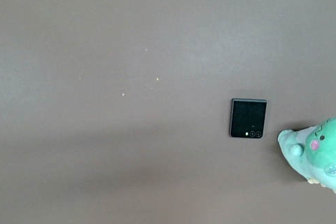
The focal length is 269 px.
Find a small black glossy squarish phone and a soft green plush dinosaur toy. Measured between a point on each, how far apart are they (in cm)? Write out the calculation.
Small black glossy squarish phone: pixel (249, 118), depth ≈ 57.2 cm
Soft green plush dinosaur toy: pixel (329, 153), depth ≈ 42.8 cm
Offset in the image plane ≈ 11.5 cm
Depth offset = 57.2 − 42.8 = 14.4 cm
Straight-line distance = √(offset in the image plane² + depth offset²) = √(11.5² + 14.4²) = 18.4 cm
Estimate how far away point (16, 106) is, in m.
0.587
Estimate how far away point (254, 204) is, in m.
0.628
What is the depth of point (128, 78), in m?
0.568
